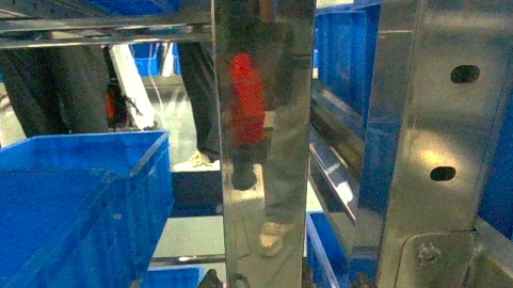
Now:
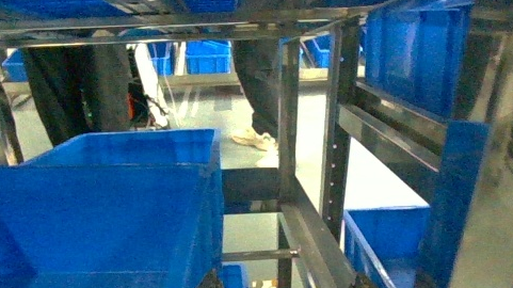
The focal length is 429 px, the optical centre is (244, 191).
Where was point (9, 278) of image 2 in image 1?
out of view
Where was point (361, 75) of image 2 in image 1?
[315, 77]
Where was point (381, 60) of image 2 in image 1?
[328, 62]
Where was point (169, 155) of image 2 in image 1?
[120, 157]
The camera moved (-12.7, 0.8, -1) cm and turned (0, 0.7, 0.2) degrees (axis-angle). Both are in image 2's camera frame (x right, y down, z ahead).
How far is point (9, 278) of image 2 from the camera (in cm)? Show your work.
Match in image 1: out of view, so can't triangulate
Depth by eye ≈ 60.6 cm
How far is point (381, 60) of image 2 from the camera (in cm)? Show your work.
Match in image 1: (328, 62)
Lens distortion: small
Corrected for the turn = (328, 62) rotated by (0, -0.7, -0.2) degrees = (322, 62)
Disparity in x = 322 − 381 = -59 px
Pixels from centre = 322 − 244 = 78 px
Depth = (focal length × move right − pixels from centre × move ahead) ÷ disparity = (429 × (-12.7) − 78 × (-1)) ÷ (-59) = (-5448.3 − (-78)) ÷ (-59) = -5370.3 ÷ (-59) = 91.0 cm
